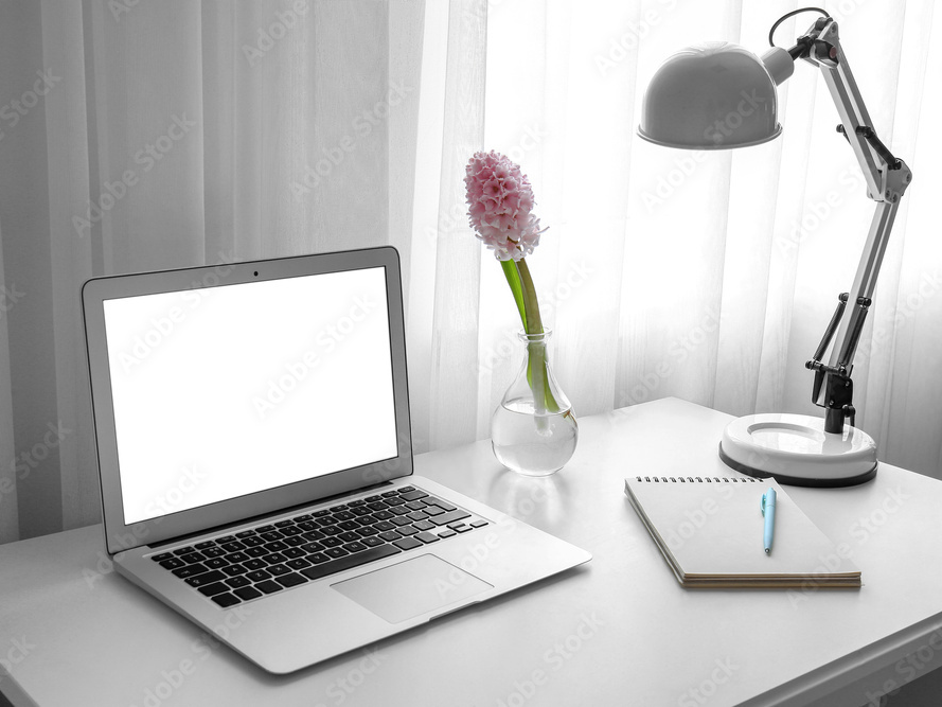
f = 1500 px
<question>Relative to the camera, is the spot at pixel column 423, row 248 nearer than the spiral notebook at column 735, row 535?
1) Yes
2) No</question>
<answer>2) No</answer>
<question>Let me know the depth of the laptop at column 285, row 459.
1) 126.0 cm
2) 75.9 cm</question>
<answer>1) 126.0 cm</answer>
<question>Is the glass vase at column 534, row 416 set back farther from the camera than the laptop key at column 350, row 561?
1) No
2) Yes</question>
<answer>2) Yes</answer>
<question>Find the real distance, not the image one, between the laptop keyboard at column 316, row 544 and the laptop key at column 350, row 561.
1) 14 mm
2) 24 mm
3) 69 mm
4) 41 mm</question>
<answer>4) 41 mm</answer>
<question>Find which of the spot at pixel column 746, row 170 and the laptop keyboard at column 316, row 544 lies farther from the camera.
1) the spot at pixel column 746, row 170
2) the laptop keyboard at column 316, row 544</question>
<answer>1) the spot at pixel column 746, row 170</answer>
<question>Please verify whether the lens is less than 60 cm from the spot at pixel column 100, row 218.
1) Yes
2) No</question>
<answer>2) No</answer>
